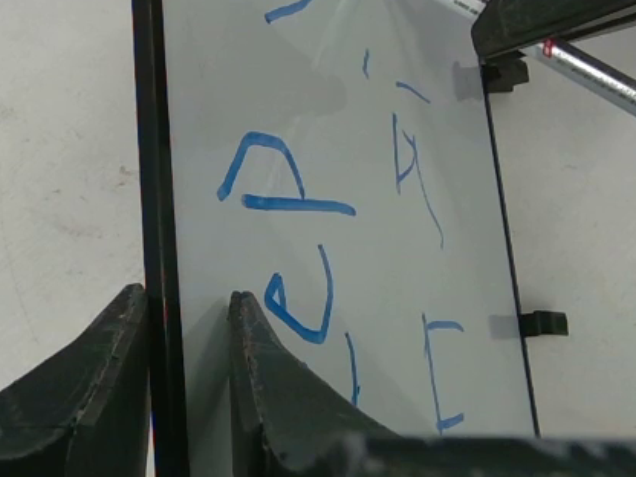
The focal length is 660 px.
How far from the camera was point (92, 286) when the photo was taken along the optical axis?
1.267 feet

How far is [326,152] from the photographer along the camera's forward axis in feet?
0.663

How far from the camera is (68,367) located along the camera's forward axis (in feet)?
0.300

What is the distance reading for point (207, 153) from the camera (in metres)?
0.146

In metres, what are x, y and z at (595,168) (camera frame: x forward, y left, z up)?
(0.430, -0.165, 0.042)

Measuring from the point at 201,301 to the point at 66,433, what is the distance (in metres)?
0.067

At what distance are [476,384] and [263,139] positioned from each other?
178mm

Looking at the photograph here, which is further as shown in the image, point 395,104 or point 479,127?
point 479,127

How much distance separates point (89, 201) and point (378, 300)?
242mm

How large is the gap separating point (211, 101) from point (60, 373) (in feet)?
0.265

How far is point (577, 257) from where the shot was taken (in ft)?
1.375

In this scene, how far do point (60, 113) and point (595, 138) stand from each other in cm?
33.3

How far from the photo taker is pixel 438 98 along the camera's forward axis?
32.3cm

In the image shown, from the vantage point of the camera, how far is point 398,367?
0.224 metres

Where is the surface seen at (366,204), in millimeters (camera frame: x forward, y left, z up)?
(223, -15, 11)

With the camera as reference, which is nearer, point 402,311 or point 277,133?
point 277,133

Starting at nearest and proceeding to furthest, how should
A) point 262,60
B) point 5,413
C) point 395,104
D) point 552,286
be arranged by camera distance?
point 5,413
point 262,60
point 395,104
point 552,286

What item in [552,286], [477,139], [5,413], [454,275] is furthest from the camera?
[552,286]

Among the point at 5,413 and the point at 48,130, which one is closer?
the point at 5,413

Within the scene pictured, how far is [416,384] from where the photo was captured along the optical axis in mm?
237

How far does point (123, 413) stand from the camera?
0.077 meters

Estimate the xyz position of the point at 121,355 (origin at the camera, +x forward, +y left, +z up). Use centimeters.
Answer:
(9.9, 3.0, -1.8)

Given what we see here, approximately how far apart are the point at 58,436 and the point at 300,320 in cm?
10.7
